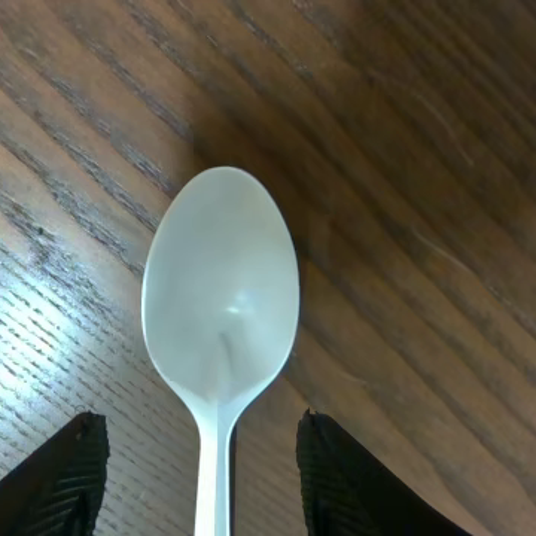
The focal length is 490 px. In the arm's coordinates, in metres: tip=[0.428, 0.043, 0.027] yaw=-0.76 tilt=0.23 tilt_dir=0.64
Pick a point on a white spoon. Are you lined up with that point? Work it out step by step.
White spoon: at (222, 304)
Going straight down, the gripper lands at: (188, 381)
Offset right in the image ≈ 0.008 m
Offset up in the image ≈ 0.019 m
Image right, in the arm's axes = (cos(yaw), sin(yaw)) = (cos(-0.76), sin(-0.76)) = (0.725, -0.689)
Image up, in the arm's axes = (-sin(yaw), cos(yaw)) = (0.689, 0.725)
Move = offset right × image right + offset up × image up = 0.008 × (0.725, -0.689) + 0.019 × (0.689, 0.725) = (0.019, 0.008) m
New position = tip + move = (0.428, 0.043) + (0.019, 0.008) = (0.447, 0.051) m
Length of the move = √(0.019² + 0.008²) = 0.021 m
Lined up (within 0.02 m)? 0.021 ≥ 0.02, so no
